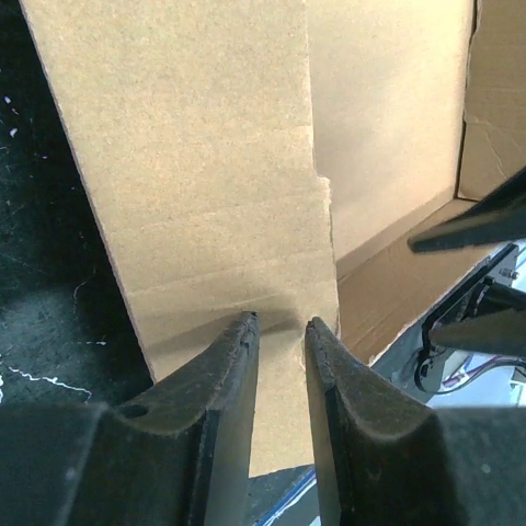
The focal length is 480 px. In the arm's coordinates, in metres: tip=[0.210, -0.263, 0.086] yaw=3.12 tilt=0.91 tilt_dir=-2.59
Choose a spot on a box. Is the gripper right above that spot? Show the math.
Box: pixel (197, 82)
Spot straight below the gripper: (278, 323)
Gap right in the image ~ -0.020 m
Gap up in the image ~ 0.072 m
Image right, in the arm's axes = (cos(yaw), sin(yaw)) = (cos(3.12), sin(3.12)) = (-1.000, 0.022)
Image up, in the arm's axes = (-sin(yaw), cos(yaw)) = (-0.022, -1.000)
Move = gap right * image right + gap up * image up = -0.020 * (-1.000, 0.022) + 0.072 * (-0.022, -1.000) = (0.018, -0.072) m
Target = tip + move = (0.210, -0.263) + (0.018, -0.072) = (0.228, -0.335) m
Length of the move = sqrt(0.018**2 + (-0.072)**2) = 0.074 m
Lined up (within 0.02 m)? 0.074 >= 0.02, so no
